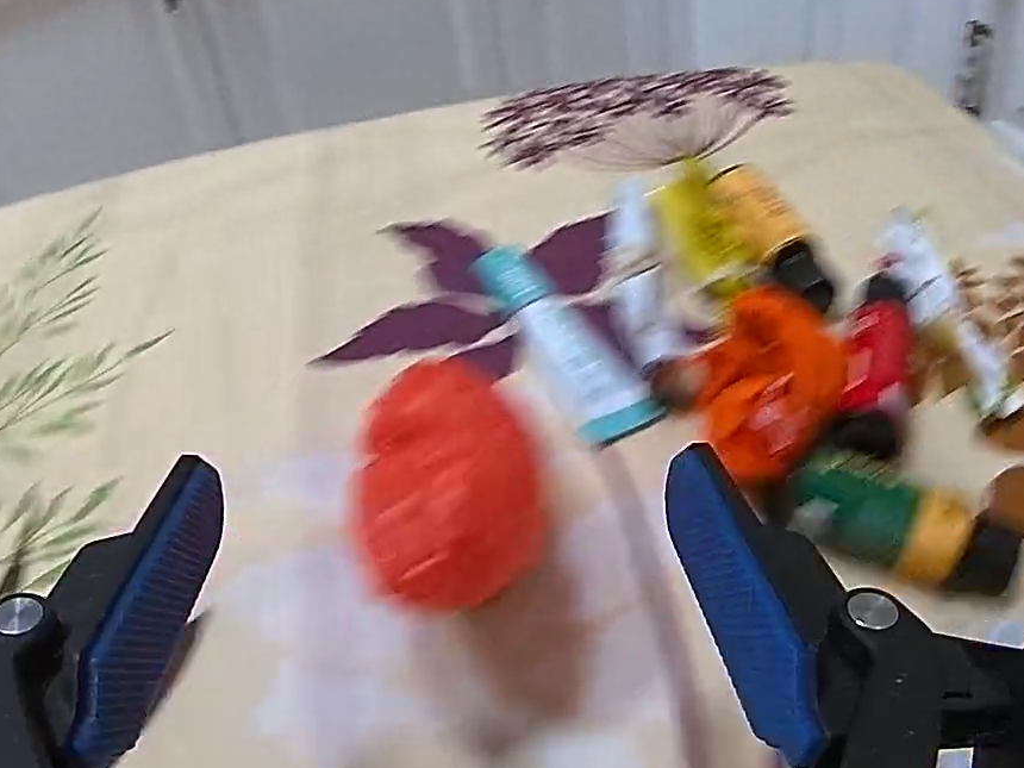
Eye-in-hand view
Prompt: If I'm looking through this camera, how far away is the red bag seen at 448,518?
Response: 5 in.

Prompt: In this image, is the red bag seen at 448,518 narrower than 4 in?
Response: Yes.

